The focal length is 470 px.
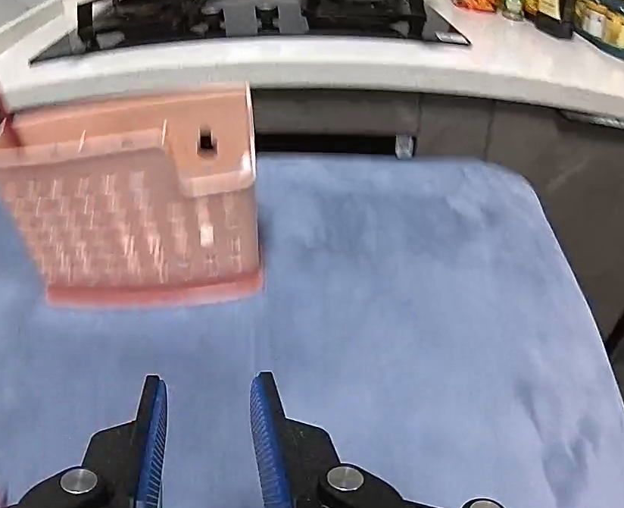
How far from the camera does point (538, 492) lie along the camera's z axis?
252mm

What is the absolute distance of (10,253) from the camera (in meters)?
0.395

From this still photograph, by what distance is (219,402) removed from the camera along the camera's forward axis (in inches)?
11.64

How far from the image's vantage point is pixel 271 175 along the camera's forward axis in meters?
0.487

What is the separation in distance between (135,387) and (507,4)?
1072mm

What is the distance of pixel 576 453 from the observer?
10.65 inches

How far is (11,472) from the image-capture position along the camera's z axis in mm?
239

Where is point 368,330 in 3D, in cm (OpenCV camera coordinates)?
(4.3, 5.5, 34.5)

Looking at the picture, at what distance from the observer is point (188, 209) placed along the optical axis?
30.4 cm

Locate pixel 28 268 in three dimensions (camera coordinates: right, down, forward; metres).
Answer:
(-0.263, 0.011, 0.382)

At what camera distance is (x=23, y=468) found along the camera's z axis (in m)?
0.244

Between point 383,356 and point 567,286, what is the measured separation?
198mm

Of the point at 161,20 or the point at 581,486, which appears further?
the point at 161,20

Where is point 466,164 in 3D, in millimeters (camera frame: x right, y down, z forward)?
(182, -101, 518)

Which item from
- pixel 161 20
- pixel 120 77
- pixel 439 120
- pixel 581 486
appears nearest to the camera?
pixel 581 486

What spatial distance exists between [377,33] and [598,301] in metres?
0.769

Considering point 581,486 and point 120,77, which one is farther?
point 120,77

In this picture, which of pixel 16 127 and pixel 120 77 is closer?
pixel 16 127

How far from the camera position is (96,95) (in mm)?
628

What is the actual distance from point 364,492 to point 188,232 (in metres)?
0.272

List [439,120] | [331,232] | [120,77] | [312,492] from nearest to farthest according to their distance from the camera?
[312,492], [331,232], [120,77], [439,120]

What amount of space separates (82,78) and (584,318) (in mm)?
702

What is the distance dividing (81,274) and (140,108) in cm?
13.7
